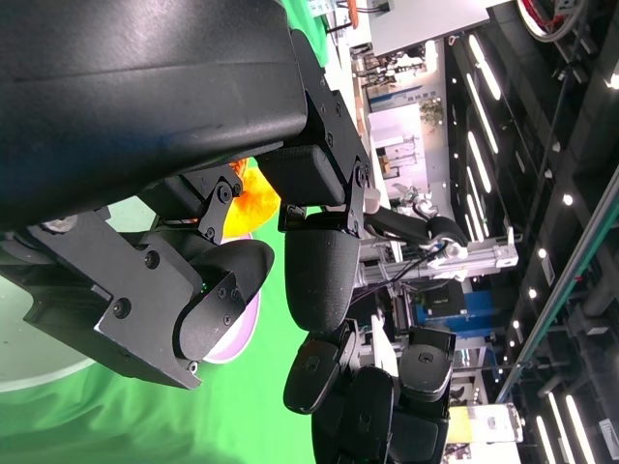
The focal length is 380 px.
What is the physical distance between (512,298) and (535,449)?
2484mm

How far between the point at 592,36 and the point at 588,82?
0.480m

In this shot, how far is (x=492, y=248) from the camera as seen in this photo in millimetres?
2498

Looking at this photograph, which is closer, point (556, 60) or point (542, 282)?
point (556, 60)

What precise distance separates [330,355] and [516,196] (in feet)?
20.021

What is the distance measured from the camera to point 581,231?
4635 millimetres

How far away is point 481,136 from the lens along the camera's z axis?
5.430 meters

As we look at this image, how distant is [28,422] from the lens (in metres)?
0.234

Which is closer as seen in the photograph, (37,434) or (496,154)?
(37,434)

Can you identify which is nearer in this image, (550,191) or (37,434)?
(37,434)

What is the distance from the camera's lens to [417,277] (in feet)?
8.836

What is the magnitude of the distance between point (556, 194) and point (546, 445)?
397.2 centimetres

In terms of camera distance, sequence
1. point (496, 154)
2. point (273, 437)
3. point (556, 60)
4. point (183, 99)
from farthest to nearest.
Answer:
1. point (496, 154)
2. point (556, 60)
3. point (273, 437)
4. point (183, 99)

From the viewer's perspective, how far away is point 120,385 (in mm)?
275

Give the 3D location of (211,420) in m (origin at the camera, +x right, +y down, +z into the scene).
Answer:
(-0.106, 0.191, 0.382)

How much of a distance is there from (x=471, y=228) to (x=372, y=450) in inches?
247.16

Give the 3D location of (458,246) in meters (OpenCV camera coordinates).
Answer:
(0.860, 0.078, 2.272)

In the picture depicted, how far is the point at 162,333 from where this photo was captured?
0.280 feet

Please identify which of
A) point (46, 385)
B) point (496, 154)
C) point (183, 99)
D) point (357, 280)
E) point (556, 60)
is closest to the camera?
point (183, 99)

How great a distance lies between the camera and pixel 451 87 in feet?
17.692

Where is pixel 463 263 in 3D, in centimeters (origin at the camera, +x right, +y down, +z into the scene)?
(98.9, 20.3, 252.5)

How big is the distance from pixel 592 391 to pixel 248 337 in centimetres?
634.1

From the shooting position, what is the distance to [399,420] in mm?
256
